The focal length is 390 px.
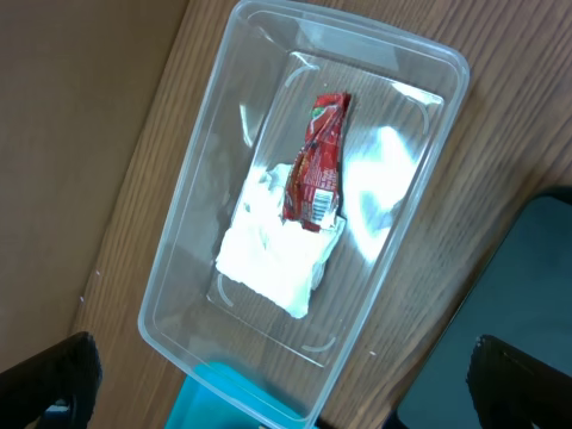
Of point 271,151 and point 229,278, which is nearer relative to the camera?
point 271,151

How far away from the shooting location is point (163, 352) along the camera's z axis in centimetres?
35.6

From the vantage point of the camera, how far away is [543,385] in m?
0.069

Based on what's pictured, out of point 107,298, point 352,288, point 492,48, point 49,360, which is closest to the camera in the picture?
point 49,360

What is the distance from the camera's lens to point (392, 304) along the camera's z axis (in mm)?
372

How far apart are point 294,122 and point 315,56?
0.065 metres

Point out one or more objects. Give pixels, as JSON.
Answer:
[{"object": "clear tub", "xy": [429, 72]}]

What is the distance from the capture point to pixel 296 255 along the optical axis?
391 millimetres

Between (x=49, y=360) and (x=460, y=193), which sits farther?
(x=460, y=193)

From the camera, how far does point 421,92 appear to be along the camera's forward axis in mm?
344

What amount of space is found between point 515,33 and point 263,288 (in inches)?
12.89

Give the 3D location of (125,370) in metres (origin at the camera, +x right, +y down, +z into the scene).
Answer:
(-0.214, 0.207, 0.511)

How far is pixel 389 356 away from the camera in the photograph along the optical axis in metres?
0.377

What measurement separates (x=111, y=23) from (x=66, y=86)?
2.91 inches

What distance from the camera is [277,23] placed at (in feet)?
1.038

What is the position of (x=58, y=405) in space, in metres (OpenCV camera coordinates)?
(-0.047, 0.040, 0.079)

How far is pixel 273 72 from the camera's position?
37.9 centimetres

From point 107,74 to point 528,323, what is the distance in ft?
1.497
